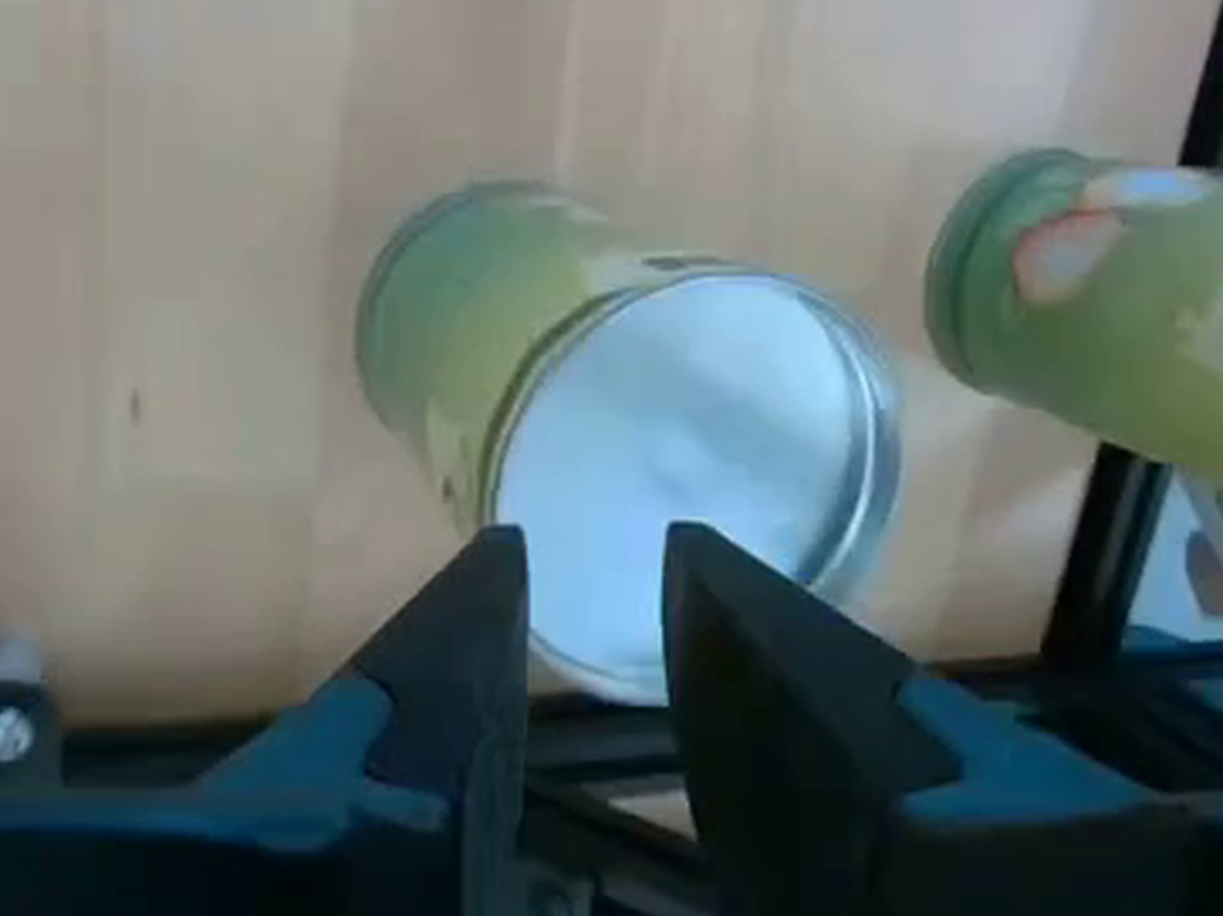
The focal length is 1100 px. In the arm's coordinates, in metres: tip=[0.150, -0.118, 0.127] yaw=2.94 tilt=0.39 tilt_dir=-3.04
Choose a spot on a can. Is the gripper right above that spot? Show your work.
Can: at (626, 387)
Where the gripper would land: (295, 328)
Offset right in the image ≈ 0.031 m
Offset up in the image ≈ 0.005 m, ignoring height (the point only appears below the landing spot because of the viewpoint)
Image right, in the arm's axes = (cos(yaw), sin(yaw)) = (cos(2.94), sin(2.94)) = (-0.980, 0.200)
Image up, in the arm's axes = (-sin(yaw), cos(yaw)) = (-0.200, -0.980)
Move = offset right × image right + offset up × image up = 0.031 × (-0.980, 0.200) + 0.005 × (-0.200, -0.980) = (-0.031, 0.001) m
Goal = tip + move = (0.150, -0.118) + (-0.031, 0.001) = (0.119, -0.117) m
Length of the move = √((-0.031)² + 0.001²) = 0.031 m
Lined up (within 0.02 m)? 0.031 ≥ 0.02, so no
